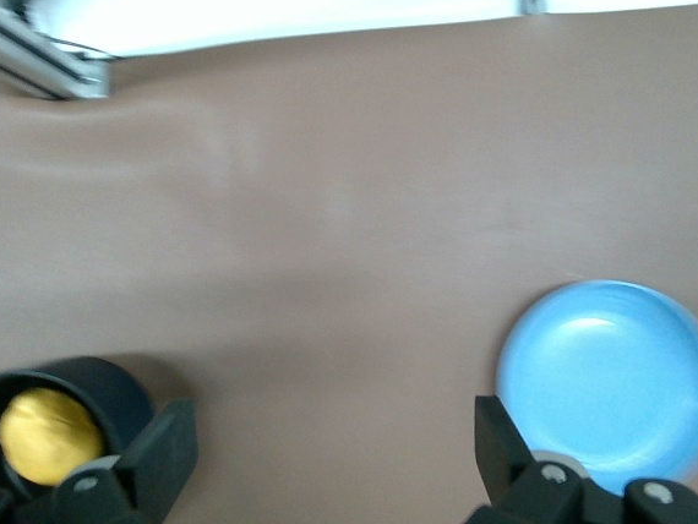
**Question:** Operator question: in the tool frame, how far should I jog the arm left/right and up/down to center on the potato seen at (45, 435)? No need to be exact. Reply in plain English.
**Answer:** To line the gripper up with the potato seen at (45, 435) in its own frame, it should move 27 centimetres to the left and 15 centimetres down.

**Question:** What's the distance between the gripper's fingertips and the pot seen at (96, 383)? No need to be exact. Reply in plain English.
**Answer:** It measures 34 centimetres.

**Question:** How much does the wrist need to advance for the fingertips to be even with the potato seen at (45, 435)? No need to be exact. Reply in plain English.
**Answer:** Estimated 23 centimetres.

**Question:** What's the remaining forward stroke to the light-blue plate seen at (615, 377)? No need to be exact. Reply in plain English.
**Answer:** Roughly 27 centimetres ahead of the tips.

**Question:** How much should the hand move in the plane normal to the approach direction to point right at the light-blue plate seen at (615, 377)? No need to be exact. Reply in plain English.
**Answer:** Aligning the claw with the light-blue plate seen at (615, 377) in the end effector's frame takes 25 centimetres to the right and 11 centimetres down.

